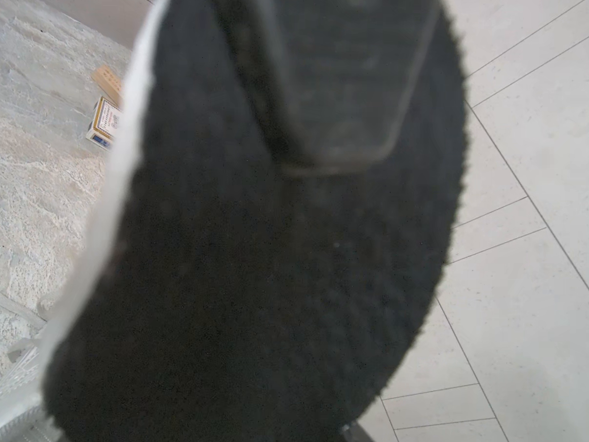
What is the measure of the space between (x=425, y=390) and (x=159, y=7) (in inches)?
22.04

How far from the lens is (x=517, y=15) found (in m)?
0.496

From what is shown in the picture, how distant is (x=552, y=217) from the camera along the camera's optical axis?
1.529 ft

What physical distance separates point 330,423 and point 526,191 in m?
0.485

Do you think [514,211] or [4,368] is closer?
[4,368]

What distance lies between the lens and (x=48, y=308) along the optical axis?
0.776 feet

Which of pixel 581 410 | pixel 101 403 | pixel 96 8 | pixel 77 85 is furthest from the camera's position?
pixel 96 8

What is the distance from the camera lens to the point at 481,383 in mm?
482

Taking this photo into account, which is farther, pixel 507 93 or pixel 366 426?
pixel 366 426

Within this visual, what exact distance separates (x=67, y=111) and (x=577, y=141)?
1.925ft

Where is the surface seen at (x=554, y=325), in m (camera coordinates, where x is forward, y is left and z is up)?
(0.458, -0.283, -0.111)

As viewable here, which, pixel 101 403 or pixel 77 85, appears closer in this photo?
pixel 101 403

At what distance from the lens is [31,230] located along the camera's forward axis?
0.251 meters

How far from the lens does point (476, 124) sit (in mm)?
506

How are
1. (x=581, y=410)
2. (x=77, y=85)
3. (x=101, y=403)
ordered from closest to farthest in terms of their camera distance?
1. (x=101, y=403)
2. (x=77, y=85)
3. (x=581, y=410)

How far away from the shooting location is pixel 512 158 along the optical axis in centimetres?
48.7

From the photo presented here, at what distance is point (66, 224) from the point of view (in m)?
0.283

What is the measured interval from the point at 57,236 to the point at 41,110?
15.0cm

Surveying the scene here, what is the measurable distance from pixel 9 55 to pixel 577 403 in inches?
28.71

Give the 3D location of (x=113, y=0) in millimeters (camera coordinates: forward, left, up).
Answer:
(488, 292, 337)

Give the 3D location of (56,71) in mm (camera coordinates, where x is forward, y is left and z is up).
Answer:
(357, 296, 176)

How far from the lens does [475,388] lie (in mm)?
483

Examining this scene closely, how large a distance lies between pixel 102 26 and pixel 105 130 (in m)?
0.259
